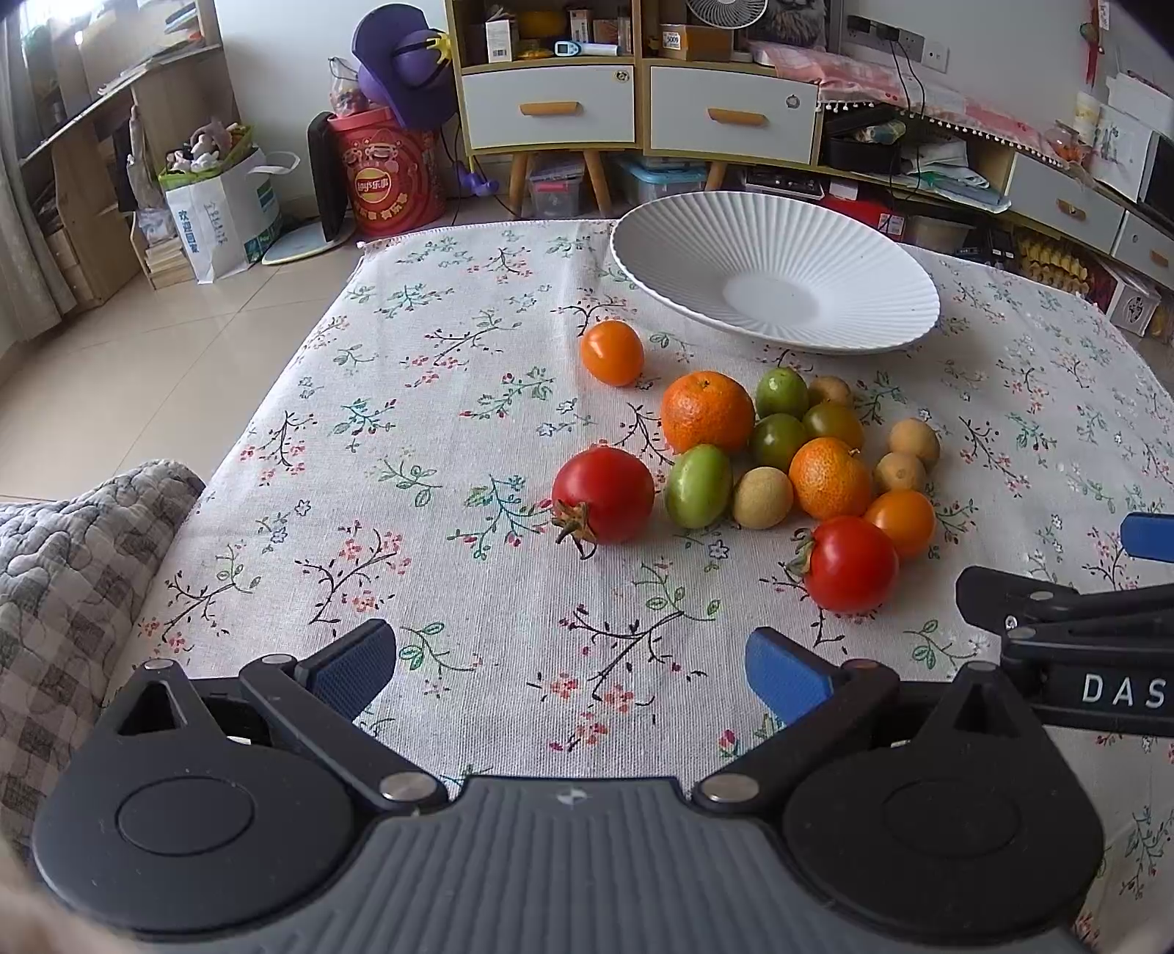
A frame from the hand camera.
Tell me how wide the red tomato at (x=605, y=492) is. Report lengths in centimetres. 3.9 cm
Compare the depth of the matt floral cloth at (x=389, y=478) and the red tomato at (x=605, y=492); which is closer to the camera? the red tomato
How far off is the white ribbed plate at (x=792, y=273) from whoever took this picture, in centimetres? 32.9 cm
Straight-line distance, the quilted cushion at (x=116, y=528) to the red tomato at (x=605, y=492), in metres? 0.244 m
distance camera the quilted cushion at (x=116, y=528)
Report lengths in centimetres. 20.6 cm
